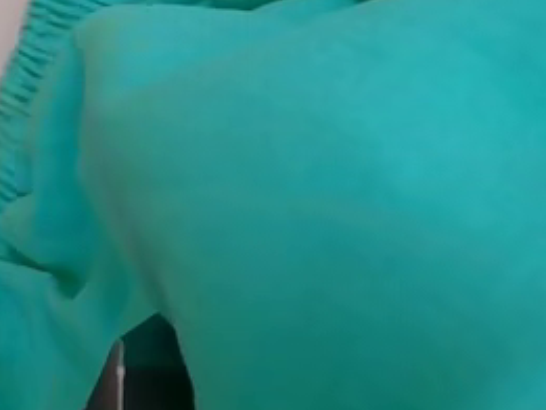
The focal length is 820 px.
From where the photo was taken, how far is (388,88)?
7.6 cm

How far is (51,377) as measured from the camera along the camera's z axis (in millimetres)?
124

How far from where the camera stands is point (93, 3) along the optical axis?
0.475ft

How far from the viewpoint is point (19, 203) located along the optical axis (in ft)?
0.433

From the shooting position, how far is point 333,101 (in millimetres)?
75

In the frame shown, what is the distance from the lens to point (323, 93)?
0.076m
